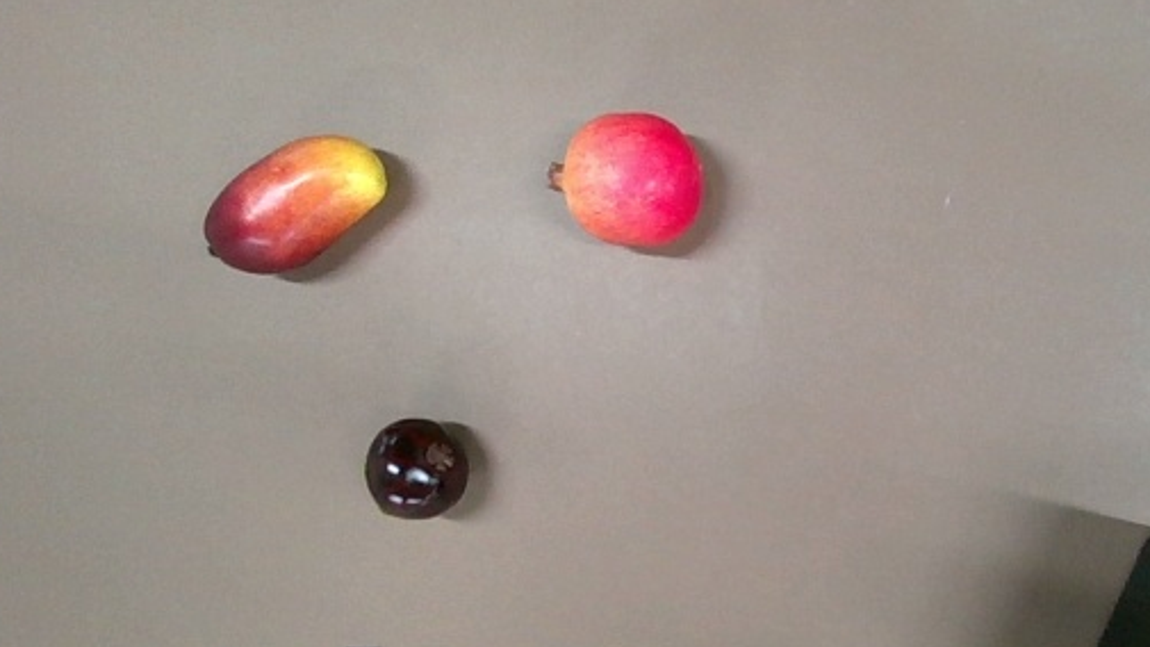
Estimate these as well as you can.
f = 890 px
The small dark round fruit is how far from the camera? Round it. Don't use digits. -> fifty-one centimetres
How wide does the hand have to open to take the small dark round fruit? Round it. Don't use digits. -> six centimetres
